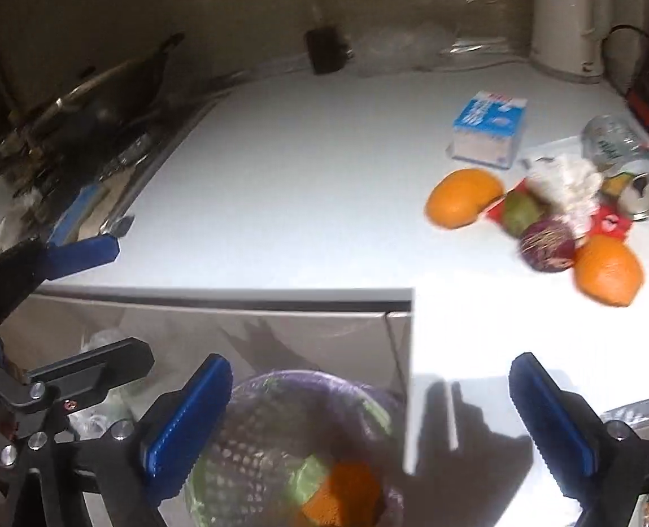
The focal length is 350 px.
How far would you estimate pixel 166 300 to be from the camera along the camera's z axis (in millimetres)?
375

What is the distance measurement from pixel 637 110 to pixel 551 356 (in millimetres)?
433

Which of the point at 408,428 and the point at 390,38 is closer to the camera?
the point at 408,428

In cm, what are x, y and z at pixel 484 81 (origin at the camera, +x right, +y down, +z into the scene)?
(25.1, -29.8, 46.6)

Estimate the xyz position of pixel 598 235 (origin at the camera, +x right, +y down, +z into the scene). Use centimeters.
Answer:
(21.4, -2.2, 21.2)

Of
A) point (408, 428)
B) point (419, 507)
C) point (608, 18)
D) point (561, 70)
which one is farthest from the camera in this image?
point (561, 70)

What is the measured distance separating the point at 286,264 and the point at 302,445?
1.019ft

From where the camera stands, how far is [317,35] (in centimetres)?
57.0

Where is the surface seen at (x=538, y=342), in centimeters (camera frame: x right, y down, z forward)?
(14.2, 5.4, 19.8)

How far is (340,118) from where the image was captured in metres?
0.47

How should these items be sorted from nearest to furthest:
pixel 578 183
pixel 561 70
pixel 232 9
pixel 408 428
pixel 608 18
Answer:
pixel 408 428
pixel 578 183
pixel 608 18
pixel 561 70
pixel 232 9

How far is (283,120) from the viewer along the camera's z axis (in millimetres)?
510

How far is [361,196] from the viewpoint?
0.34 metres

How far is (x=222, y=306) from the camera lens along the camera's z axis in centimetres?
35.8

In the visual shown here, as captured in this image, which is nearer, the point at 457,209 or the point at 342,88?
the point at 457,209

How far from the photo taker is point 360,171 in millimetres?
368

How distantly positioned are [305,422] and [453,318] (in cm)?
29.9

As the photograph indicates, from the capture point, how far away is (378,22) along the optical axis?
56.7 centimetres

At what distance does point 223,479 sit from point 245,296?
25.9cm

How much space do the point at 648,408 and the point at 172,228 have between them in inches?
19.34

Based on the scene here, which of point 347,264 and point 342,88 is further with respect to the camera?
point 342,88

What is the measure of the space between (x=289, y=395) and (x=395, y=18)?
68.4cm

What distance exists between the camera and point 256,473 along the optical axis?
43.7cm
